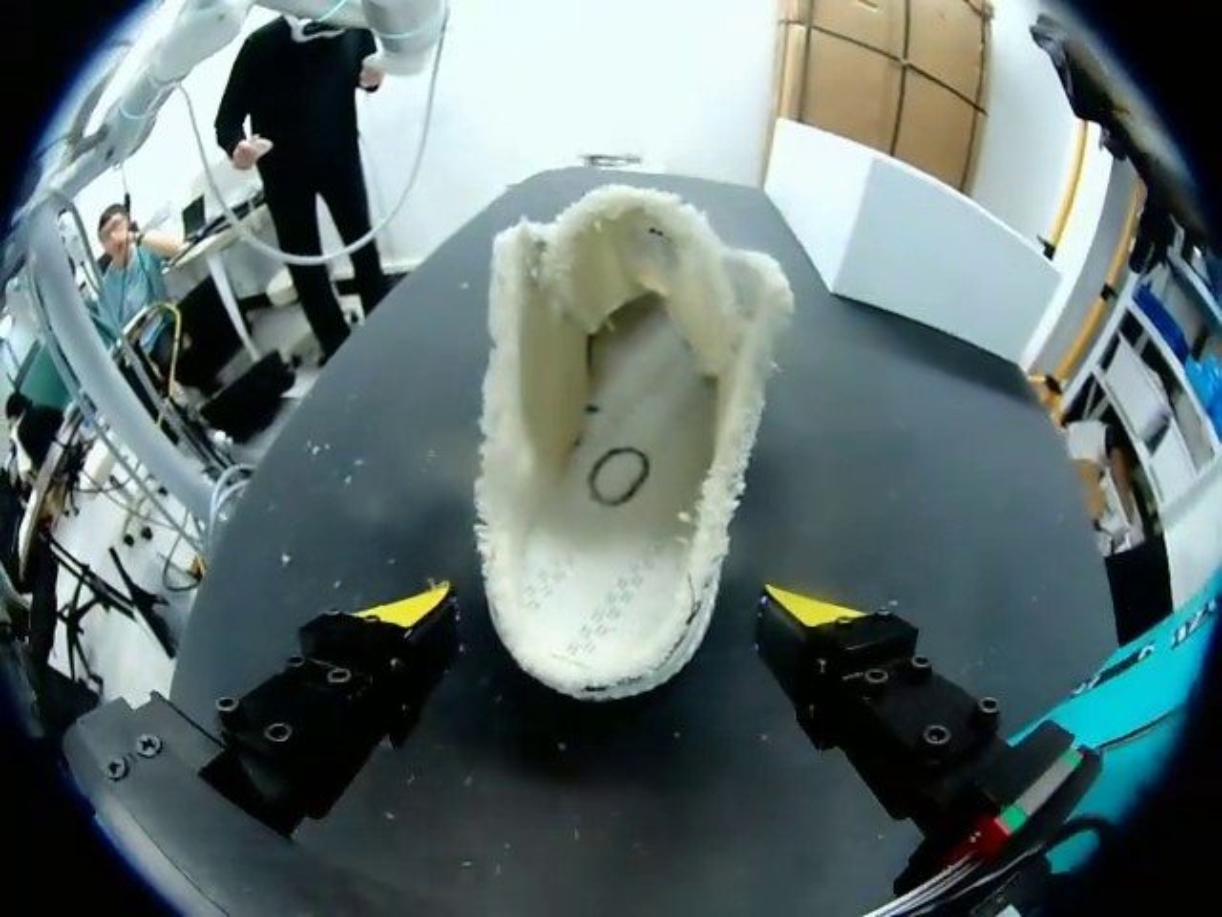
How broad is the fleece-lined shoe seen at <619, 419>? I need it in millimetres. Number only.
80
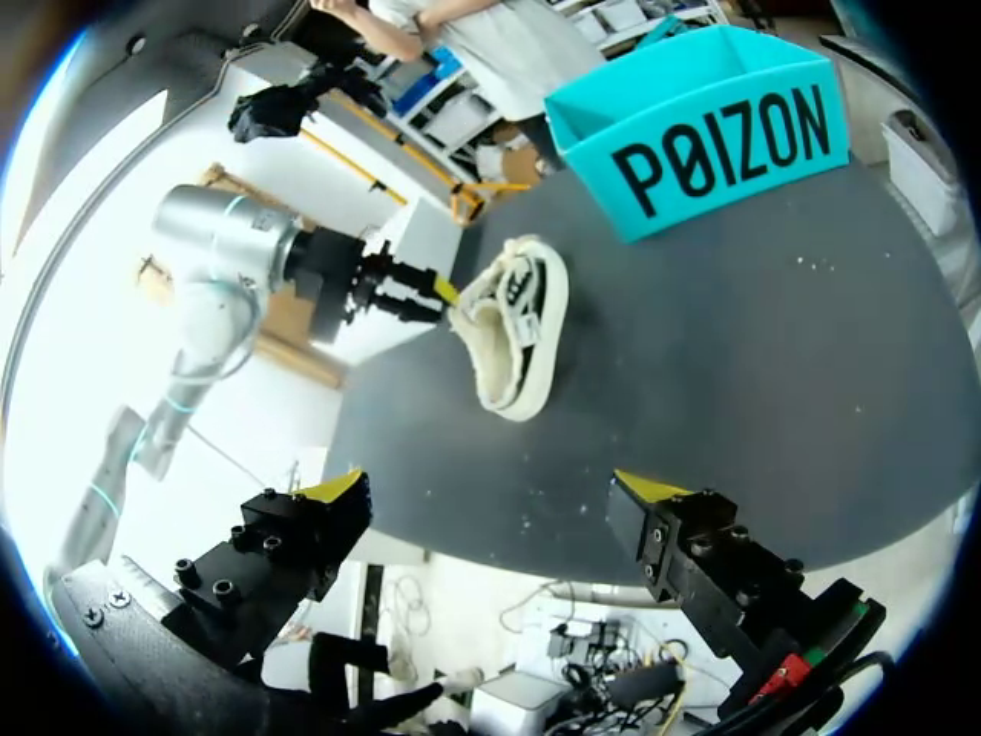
How broad is the shoe seen at <515, 330>? I need it in millimetres. Number only.
141
